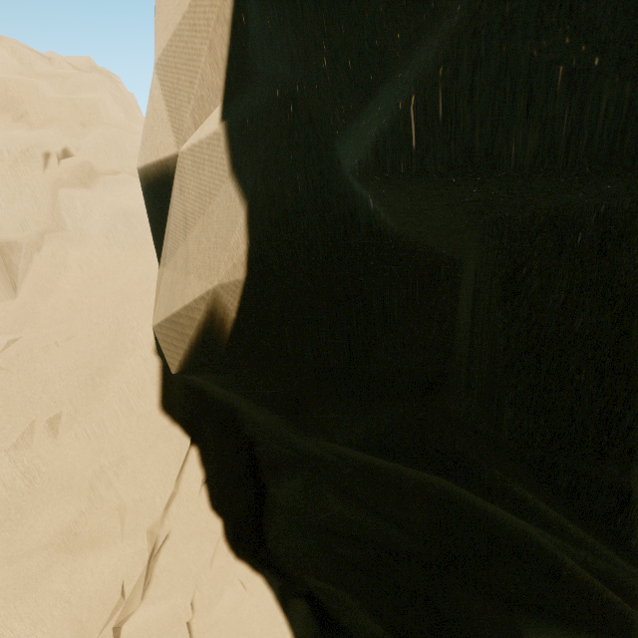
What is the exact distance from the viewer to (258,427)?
20.0ft

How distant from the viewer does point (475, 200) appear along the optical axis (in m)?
1.07

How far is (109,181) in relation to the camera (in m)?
6.12

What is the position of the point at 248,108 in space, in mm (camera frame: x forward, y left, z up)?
(1832, 404, 1211)

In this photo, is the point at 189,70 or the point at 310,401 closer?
the point at 189,70

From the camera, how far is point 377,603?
15.2 ft

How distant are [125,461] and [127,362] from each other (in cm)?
163

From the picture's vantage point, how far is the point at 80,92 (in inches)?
275

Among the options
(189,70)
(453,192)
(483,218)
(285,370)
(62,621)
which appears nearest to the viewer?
(453,192)

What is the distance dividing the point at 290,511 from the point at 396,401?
5.08m

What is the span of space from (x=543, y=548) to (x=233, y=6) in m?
4.47

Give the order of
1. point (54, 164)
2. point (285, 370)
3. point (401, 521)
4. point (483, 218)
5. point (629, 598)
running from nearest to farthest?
point (483, 218)
point (629, 598)
point (285, 370)
point (401, 521)
point (54, 164)

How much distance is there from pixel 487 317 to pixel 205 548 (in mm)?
7707

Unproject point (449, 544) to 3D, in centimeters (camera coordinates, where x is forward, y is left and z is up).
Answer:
(341, -139, -241)

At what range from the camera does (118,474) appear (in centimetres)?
525

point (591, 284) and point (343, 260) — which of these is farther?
point (343, 260)

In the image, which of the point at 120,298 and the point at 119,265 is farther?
the point at 119,265

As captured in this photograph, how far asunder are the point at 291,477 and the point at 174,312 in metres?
4.00

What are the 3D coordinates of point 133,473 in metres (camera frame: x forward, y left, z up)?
(5.37, 3.13, -2.59)

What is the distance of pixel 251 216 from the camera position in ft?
6.39

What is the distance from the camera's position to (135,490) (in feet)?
17.6

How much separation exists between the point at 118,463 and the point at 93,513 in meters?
0.74

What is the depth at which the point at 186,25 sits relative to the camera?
2.15m
